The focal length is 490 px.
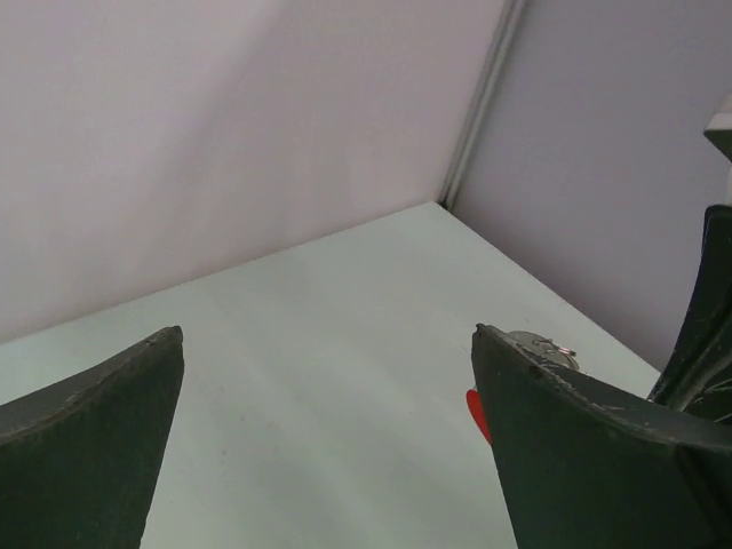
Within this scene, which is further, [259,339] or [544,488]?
[259,339]

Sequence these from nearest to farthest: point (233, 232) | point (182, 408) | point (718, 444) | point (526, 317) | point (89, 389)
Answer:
point (718, 444), point (89, 389), point (182, 408), point (233, 232), point (526, 317)

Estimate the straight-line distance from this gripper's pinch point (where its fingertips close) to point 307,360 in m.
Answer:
0.53

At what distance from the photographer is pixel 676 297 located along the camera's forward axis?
2.587ft

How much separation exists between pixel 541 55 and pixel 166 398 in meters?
0.88

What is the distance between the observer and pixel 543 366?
0.11m

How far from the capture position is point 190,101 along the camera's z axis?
563 millimetres

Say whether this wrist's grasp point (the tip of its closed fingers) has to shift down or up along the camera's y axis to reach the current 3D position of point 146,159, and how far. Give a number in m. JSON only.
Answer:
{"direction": "up", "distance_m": 0.157}

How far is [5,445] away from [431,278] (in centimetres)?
79.7

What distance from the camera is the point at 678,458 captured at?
64mm

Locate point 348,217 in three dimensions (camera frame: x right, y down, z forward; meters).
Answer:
(-0.034, -0.103, 0.893)

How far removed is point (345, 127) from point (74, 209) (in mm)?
399

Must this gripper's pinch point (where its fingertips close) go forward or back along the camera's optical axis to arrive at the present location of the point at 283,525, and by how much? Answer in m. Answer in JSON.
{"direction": "forward", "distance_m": 0.352}

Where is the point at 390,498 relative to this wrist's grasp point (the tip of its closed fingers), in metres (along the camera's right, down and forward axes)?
(0.038, 0.229, 0.398)

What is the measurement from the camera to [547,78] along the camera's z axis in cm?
83.6

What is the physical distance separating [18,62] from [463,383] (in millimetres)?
629

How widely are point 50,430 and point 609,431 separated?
8.9 centimetres

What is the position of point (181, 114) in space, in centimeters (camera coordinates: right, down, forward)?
(-21.9, -18.9, 56.6)

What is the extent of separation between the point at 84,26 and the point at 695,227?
817mm

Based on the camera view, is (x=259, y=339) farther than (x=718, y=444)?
Yes

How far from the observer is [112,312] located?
65.3cm

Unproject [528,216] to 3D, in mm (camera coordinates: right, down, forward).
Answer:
(303, -108, 941)

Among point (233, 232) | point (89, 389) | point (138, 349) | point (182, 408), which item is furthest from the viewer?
point (233, 232)

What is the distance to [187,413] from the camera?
56.9cm

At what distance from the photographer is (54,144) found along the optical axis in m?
0.49

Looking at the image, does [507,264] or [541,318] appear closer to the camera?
[541,318]

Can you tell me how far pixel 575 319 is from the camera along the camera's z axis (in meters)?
0.84
